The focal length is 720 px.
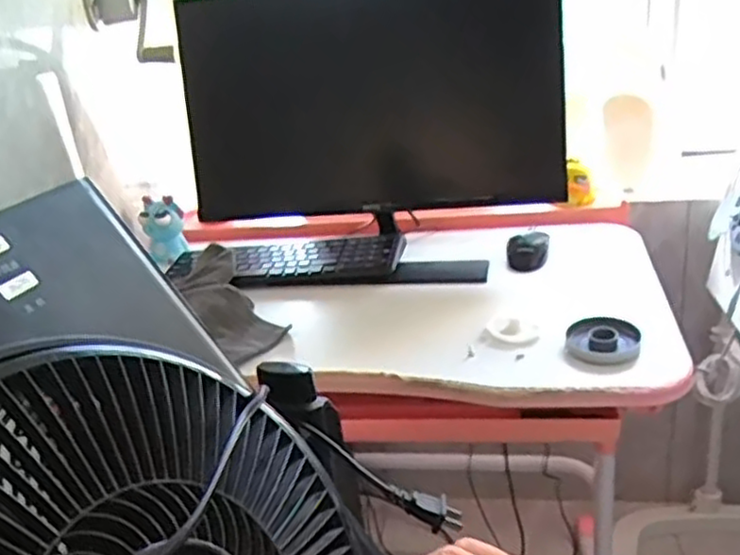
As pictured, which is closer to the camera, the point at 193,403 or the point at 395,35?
the point at 193,403

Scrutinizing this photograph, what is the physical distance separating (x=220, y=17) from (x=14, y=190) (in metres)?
0.446

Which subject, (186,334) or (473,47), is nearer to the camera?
(186,334)

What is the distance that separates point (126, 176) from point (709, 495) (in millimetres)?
1240

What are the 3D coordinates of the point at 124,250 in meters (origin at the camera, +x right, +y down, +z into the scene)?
(-0.161, -0.018, 0.476)

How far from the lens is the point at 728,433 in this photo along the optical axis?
1.268m

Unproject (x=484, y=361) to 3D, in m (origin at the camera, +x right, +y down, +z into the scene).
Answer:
(0.128, 0.093, 0.806)

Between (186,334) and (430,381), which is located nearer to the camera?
(186,334)

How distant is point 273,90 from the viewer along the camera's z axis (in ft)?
3.950

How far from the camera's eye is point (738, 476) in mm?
1371

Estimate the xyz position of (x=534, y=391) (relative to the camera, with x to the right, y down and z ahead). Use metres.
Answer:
(0.169, 0.117, 0.742)

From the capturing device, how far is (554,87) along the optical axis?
93.0cm

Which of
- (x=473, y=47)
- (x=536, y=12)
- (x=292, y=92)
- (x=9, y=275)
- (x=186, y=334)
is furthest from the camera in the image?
(x=292, y=92)

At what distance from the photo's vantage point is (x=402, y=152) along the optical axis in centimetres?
119.4

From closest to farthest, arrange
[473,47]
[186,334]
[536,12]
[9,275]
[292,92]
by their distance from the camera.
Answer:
1. [9,275]
2. [186,334]
3. [536,12]
4. [473,47]
5. [292,92]

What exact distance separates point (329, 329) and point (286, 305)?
0.266ft

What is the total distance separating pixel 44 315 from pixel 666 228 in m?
1.117

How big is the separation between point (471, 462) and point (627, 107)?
0.698m

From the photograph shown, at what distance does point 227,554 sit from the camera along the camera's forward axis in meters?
0.379

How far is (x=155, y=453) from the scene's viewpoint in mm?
397

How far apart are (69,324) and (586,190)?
90.6cm

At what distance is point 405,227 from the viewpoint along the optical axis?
118.0 cm

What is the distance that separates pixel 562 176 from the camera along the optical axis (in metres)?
0.971
